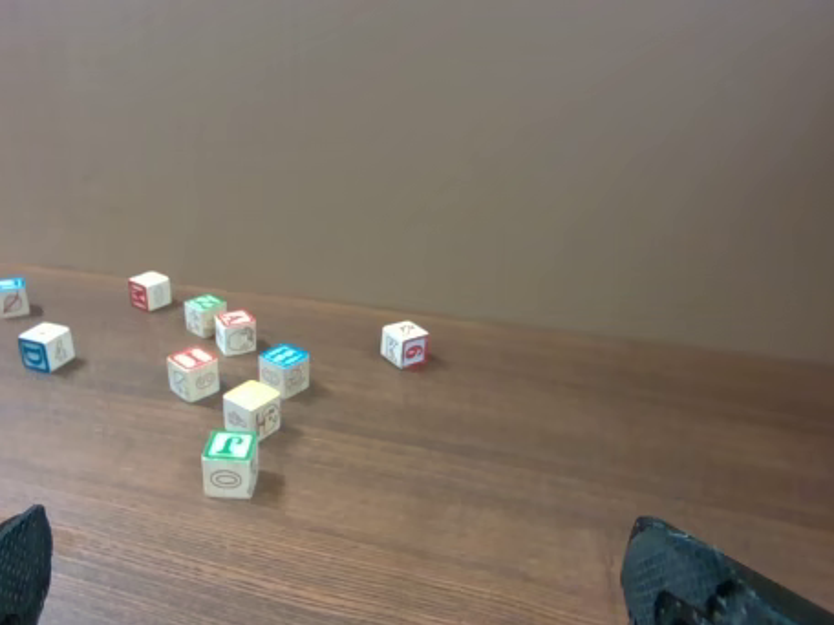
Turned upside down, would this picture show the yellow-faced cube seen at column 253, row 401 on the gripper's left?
No.
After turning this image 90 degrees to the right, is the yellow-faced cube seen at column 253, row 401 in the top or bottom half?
Top.
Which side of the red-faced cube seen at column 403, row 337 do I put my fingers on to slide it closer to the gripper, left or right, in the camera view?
Right.
